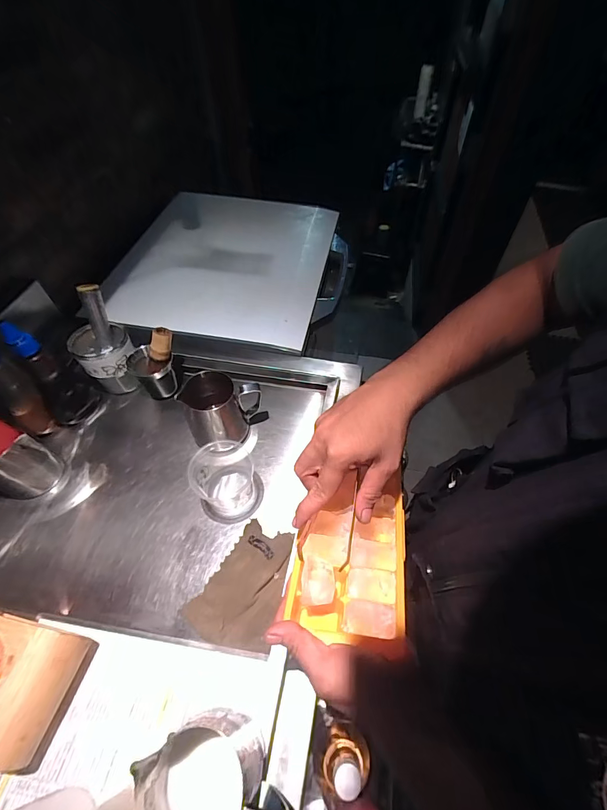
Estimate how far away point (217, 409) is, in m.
0.536
